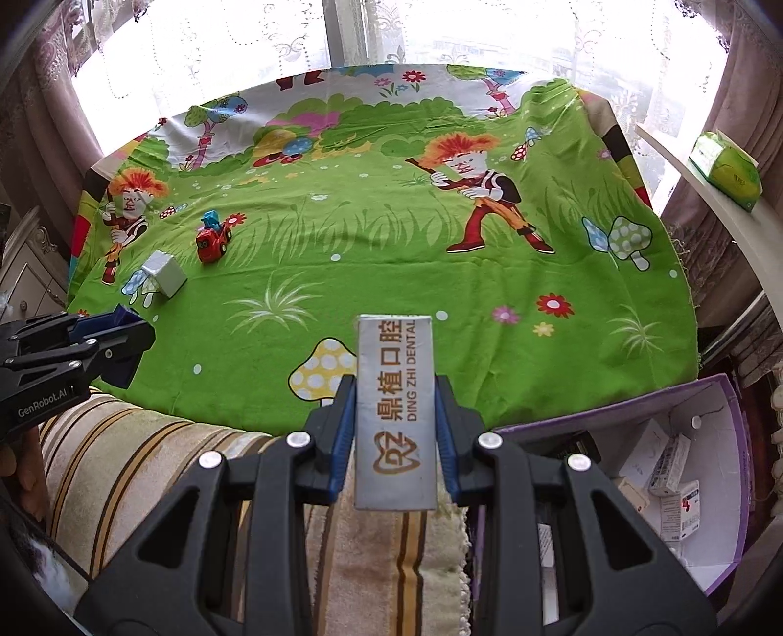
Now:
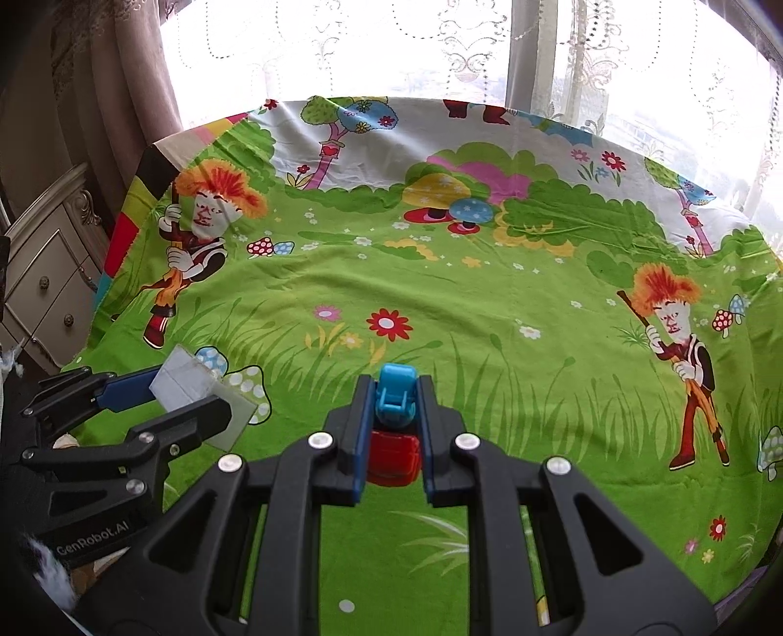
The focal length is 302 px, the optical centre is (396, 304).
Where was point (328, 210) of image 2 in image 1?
[206, 178]
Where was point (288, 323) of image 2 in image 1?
[181, 240]
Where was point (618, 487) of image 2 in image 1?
[383, 265]
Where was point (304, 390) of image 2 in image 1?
[187, 264]
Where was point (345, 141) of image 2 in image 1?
[214, 130]
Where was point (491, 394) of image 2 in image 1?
[284, 232]
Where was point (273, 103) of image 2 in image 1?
[164, 120]
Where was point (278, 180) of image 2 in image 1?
[173, 170]
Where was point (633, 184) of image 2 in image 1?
[433, 87]
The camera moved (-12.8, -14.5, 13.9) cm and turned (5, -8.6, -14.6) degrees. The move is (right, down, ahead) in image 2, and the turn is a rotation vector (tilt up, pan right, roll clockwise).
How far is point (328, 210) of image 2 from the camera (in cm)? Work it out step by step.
Same point in image 1: (206, 178)
Lens distortion: too large to triangulate
Depth by eye ≈ 37.4 cm
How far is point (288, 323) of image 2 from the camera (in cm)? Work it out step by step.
Same point in image 1: (181, 240)
Lens distortion: too large to triangulate
Depth by eye ≈ 25.9 cm
